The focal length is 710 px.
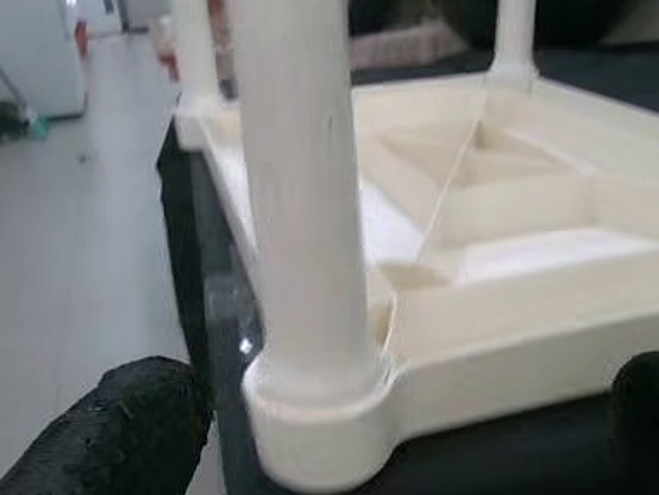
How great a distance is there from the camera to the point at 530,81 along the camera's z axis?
0.701 metres

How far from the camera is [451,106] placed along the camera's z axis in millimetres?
668

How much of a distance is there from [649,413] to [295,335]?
0.431 ft

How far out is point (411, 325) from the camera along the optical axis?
281 millimetres

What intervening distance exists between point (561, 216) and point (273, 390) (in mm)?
262

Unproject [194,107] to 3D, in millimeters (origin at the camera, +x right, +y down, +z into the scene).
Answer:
(-119, -122, 636)

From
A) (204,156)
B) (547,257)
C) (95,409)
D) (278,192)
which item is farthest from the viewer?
(204,156)

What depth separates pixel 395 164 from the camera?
51.5cm

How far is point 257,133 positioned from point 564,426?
0.155m

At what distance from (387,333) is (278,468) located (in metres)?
0.072

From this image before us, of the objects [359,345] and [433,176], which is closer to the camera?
[359,345]

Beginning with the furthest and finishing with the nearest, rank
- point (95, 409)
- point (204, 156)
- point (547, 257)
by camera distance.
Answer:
point (204, 156) → point (547, 257) → point (95, 409)

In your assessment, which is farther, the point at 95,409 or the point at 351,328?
the point at 351,328

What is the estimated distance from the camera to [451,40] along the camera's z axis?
45.35 inches

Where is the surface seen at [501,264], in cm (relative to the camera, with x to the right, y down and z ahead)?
(9.5, 1.0, 38.2)

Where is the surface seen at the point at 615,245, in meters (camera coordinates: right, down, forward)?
(0.165, -0.001, 0.399)

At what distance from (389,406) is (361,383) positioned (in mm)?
14

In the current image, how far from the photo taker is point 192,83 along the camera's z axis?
63.9 centimetres

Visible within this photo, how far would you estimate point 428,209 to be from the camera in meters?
0.436

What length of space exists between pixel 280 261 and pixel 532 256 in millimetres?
230

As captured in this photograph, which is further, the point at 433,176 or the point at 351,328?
the point at 433,176

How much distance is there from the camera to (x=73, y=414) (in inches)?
3.13

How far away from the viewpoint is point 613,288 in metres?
0.300
